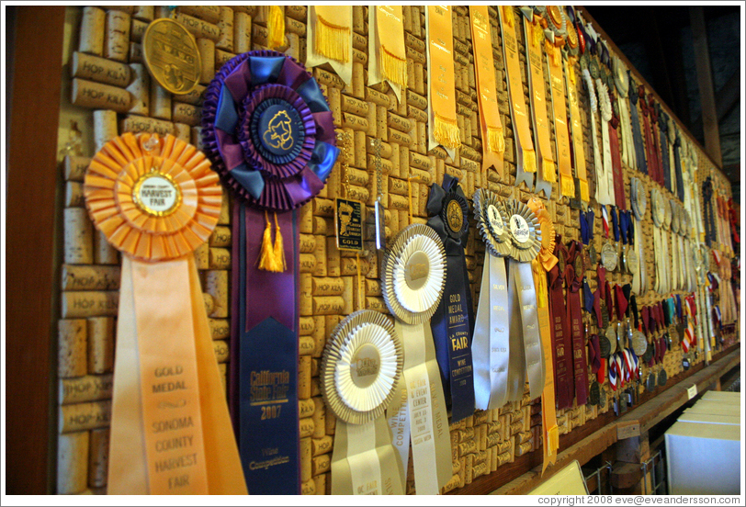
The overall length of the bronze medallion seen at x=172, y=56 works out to 71 millimeters.
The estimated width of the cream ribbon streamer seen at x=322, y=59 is 53 millimeters.
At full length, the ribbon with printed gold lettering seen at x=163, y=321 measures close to 291 millimeters.
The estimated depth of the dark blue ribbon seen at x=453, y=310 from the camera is 834 millimeters.
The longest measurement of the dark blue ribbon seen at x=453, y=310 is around 325 millimeters.
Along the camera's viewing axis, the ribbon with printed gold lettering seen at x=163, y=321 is 510 millimeters out.
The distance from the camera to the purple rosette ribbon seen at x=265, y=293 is 592 millimeters.
